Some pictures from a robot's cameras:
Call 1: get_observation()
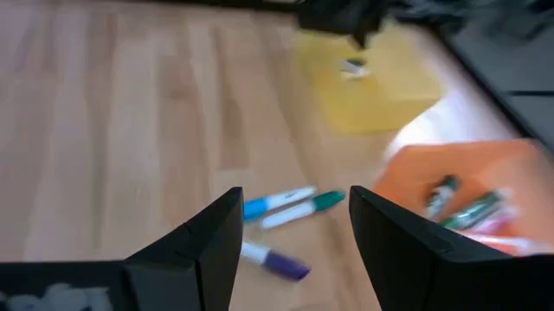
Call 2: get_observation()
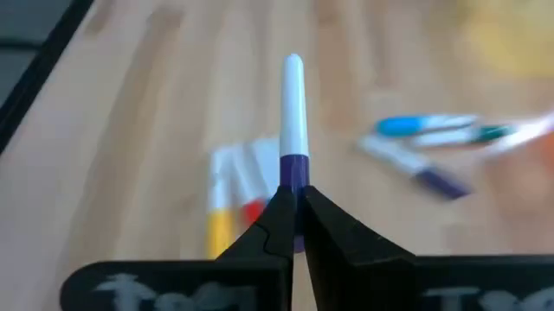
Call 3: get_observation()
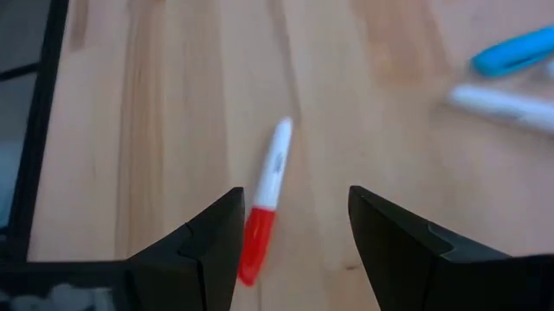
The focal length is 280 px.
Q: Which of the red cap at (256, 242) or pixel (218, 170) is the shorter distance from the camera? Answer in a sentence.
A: The red cap at (256, 242) sits closer.
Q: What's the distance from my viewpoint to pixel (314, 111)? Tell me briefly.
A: Maybe 6.5 inches.
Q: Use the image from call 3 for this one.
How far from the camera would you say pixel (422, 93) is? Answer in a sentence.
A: Its depth is about 6.0 inches.
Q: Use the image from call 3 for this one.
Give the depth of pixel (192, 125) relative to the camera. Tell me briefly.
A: 7.1 inches from the camera.
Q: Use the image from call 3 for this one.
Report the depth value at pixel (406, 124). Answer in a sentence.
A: Pixel (406, 124) sits about 5.9 inches away.
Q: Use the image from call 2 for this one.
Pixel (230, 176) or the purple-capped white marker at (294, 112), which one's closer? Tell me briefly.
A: Going with the purple-capped white marker at (294, 112).
